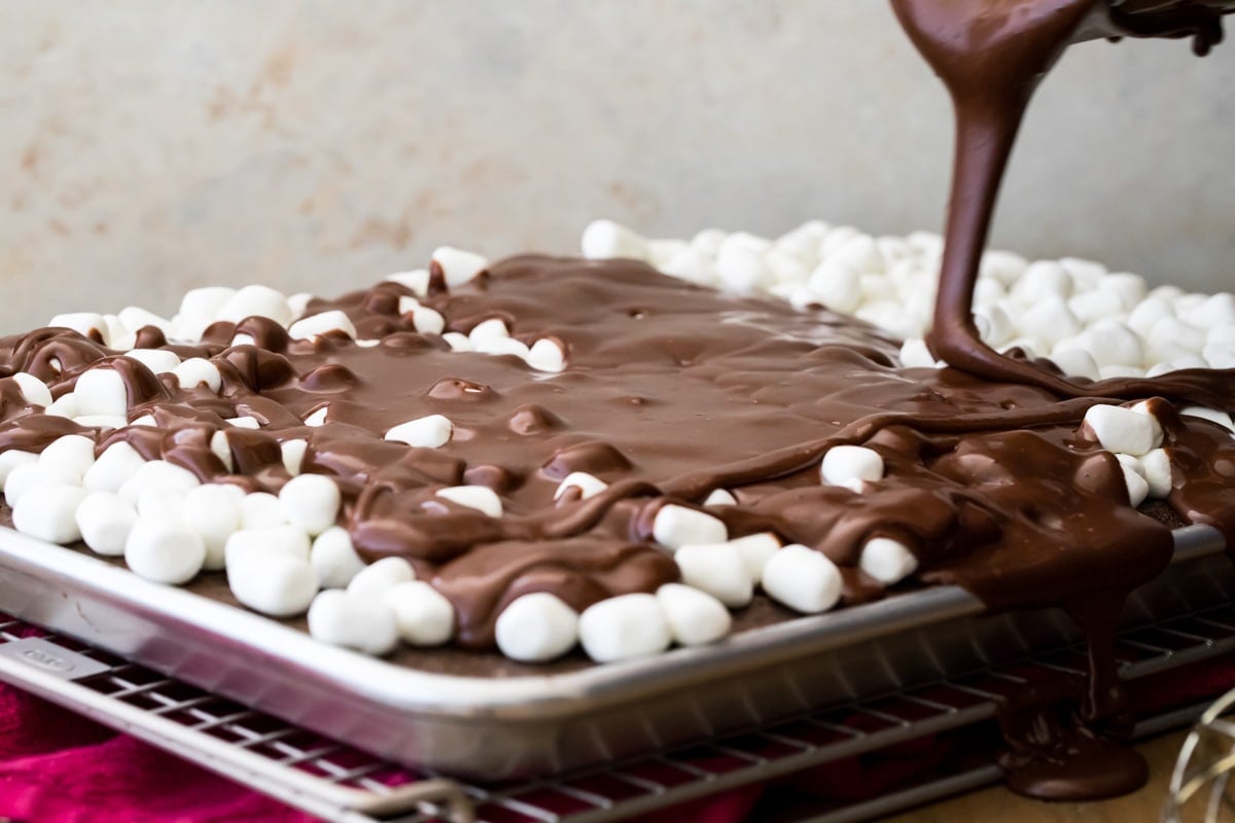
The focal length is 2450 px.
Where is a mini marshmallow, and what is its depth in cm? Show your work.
Location: (624, 629)
Opposite edges: (579, 635), (667, 622)
Apparent span = √((667 - 579)² + (635 - 622)²) = 89 px
Physical span ≈ 1.4 cm
Depth = focal length · physical span / apparent span = 2450 · 1.4 / 89 = 38.5 cm
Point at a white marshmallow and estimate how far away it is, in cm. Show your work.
Location: (272, 582)
Opposite edges: (227, 571), (316, 593)
Apparent span = √((316 - 227)² + (593 - 571)²) = 92 px
Physical span ≈ 1.5 cm
Depth = focal length · physical span / apparent span = 2450 · 1.5 / 92 = 39.9 cm
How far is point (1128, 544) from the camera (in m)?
0.432
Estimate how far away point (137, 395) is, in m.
0.497
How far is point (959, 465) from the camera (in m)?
0.454
